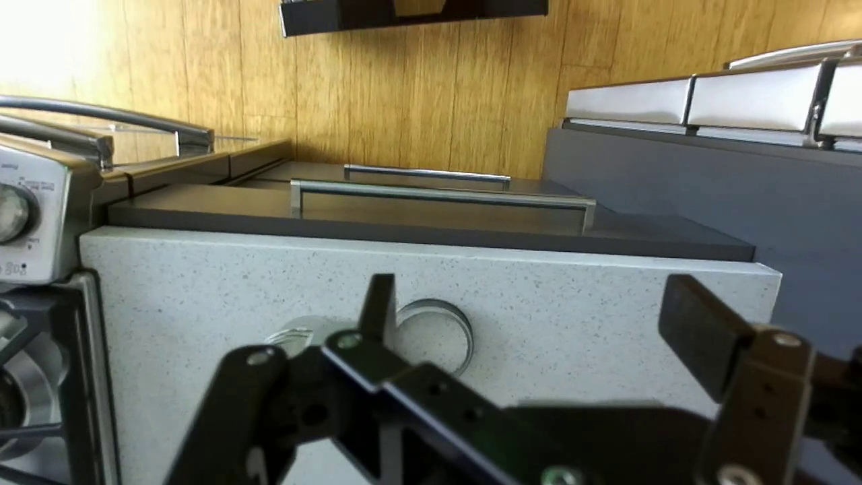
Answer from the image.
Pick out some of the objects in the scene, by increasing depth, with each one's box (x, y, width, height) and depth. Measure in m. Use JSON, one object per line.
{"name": "stainless steel gas stove", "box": [0, 139, 119, 346], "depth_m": 0.449}
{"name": "round metal ring", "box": [396, 298, 78, 79], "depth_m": 0.477}
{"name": "gray drawer cabinet", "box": [241, 162, 355, 74], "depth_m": 0.532}

